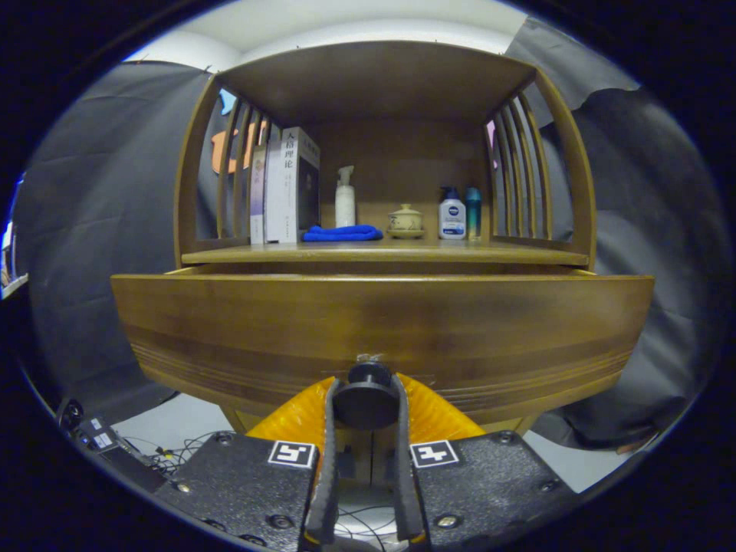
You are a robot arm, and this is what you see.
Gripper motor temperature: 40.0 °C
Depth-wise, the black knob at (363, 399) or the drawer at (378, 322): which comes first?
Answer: black knob
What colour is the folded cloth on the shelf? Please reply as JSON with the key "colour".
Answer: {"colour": "blue"}
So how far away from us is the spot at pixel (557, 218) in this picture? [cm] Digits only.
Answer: 68.0
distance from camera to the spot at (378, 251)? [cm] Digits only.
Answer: 23.7
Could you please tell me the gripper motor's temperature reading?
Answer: The gripper motor temperature reads 40.0 °C.
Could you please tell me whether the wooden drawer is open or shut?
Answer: Partly open
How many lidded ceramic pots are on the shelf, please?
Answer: Just one
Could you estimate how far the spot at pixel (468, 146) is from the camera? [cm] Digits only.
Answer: 49.4
